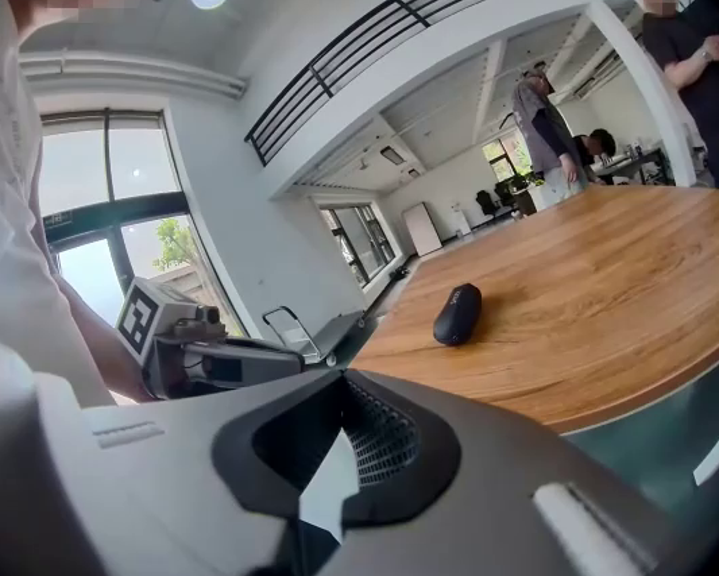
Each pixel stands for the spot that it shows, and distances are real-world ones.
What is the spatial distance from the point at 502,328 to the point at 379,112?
116.96 inches

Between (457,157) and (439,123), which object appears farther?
(457,157)

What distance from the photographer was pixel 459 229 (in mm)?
5543

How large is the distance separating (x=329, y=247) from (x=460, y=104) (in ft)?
11.69

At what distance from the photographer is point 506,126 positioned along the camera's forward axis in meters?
3.62

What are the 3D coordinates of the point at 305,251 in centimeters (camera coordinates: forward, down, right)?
(315.4, -58.2, -86.5)

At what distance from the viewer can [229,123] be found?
2389 millimetres

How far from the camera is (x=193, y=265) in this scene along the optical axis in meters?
2.12

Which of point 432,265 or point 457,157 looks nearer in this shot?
point 432,265

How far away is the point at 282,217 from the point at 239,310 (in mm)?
1581

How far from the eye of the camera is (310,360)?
212.3 centimetres

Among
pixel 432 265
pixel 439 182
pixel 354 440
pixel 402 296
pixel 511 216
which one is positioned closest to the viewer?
pixel 354 440

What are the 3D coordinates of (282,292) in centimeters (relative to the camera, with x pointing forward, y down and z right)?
(261.6, 6.4, -102.8)

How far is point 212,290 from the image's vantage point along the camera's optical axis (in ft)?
7.38

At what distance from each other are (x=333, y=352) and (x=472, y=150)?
19.594 ft

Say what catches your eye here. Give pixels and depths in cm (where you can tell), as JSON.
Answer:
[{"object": "case", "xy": [455, 314], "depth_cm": 33.3}, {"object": "table", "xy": [611, 306]}]

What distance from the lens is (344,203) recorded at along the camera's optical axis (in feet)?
15.53

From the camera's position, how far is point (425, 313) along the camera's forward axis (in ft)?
1.65
